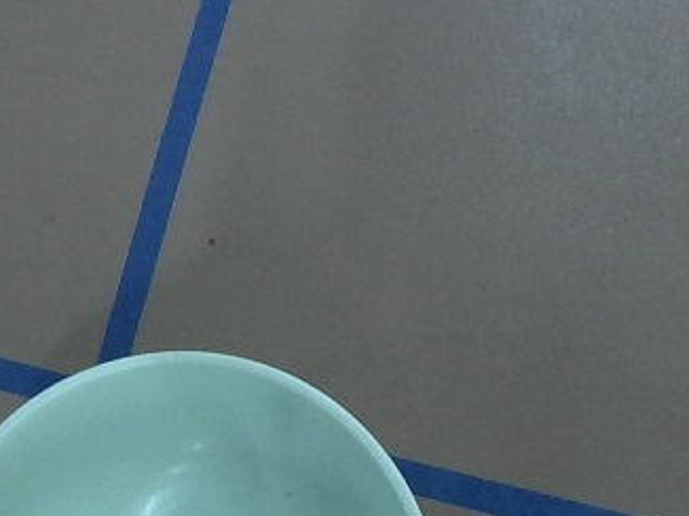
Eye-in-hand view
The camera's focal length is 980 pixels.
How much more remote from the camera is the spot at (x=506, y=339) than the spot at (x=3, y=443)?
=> approx. 2 inches
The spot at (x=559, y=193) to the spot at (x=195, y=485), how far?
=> approx. 6 inches
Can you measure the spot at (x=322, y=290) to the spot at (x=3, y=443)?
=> approx. 4 inches
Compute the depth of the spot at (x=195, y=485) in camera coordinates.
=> approx. 12 inches
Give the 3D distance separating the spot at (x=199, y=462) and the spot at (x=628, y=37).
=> approx. 7 inches
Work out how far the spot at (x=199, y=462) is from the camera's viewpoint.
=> approx. 11 inches
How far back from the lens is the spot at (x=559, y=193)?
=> approx. 12 inches
